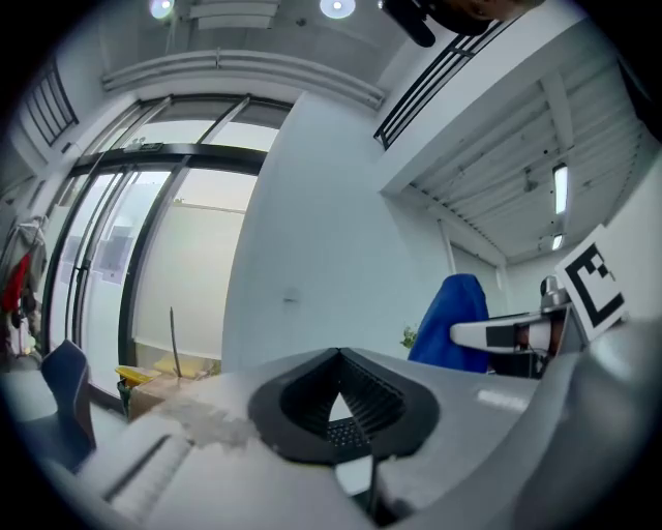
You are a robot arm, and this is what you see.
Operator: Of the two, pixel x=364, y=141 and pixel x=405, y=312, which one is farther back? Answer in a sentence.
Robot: Of the pair pixel x=364, y=141 and pixel x=405, y=312, the one farther out is pixel x=364, y=141.
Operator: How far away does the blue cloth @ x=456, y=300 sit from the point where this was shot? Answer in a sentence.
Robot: The blue cloth @ x=456, y=300 appears at a camera distance of 0.15 m.
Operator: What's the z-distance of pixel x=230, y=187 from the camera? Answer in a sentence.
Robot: The distance between the lens and pixel x=230, y=187 is 1.31 m.
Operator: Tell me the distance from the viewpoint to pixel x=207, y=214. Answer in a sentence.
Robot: Pixel x=207, y=214 sits 1.15 m from the camera.
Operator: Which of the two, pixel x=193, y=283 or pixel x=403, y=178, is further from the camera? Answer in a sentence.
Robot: Between pixel x=193, y=283 and pixel x=403, y=178, the object deeper in the scene is pixel x=403, y=178.
